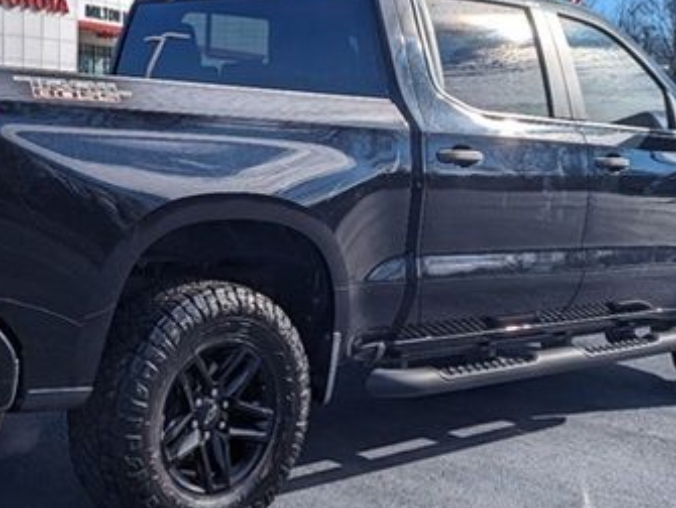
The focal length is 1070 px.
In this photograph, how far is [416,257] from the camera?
4.19 meters

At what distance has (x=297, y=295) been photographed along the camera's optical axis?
4053mm

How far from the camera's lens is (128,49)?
5198mm

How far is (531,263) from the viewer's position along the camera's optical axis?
4.69 m

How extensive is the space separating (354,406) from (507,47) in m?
1.94

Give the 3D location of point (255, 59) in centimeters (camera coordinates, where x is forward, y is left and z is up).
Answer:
(467, 36, 85)

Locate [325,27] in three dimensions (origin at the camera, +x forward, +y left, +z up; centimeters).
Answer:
(444, 5, 94)

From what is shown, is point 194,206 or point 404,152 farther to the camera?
point 404,152

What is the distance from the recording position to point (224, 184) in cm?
347

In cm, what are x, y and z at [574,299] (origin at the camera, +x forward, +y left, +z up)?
(502, -106, -20)

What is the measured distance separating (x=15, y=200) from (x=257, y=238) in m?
1.08

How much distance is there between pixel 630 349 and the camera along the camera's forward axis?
5.19 meters

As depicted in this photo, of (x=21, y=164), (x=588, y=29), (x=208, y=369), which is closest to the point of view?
(x=21, y=164)

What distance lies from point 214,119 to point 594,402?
325 centimetres

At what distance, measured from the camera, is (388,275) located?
4081 mm

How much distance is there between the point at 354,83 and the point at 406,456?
5.34 feet

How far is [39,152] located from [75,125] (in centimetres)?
15

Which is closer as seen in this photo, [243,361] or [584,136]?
[243,361]

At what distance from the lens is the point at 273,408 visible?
3748mm

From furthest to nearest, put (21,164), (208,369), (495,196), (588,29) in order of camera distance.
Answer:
(588,29) → (495,196) → (208,369) → (21,164)

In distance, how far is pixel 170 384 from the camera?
3405mm

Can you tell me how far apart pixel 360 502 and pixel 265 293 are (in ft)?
2.85
